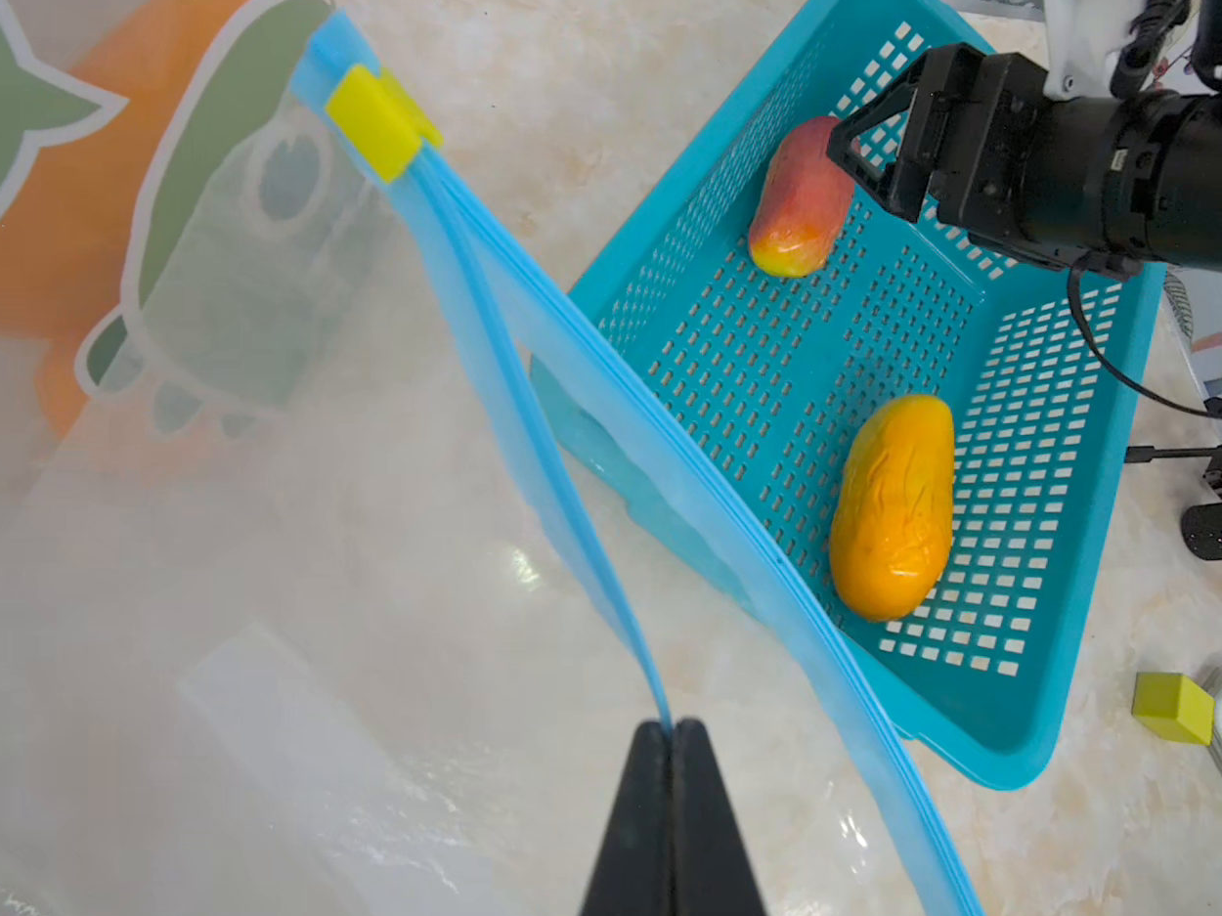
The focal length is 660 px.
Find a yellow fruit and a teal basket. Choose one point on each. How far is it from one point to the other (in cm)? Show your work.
Yellow fruit: pixel (900, 466), depth ≈ 34.8 cm
Teal basket: pixel (770, 361), depth ≈ 39.5 cm
Gap across the image ≈ 8.2 cm
Depth gap = 39.5 - 34.8 = 4.7 cm
Distance = sqrt(gap across the image^2 + depth gap^2) = sqrt(8.2^2 + 4.7^2) = 9.5 cm
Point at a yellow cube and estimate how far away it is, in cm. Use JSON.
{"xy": [1174, 707], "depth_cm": 41.3}
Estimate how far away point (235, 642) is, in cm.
26.6
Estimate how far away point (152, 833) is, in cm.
24.0
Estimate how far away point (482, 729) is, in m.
0.29
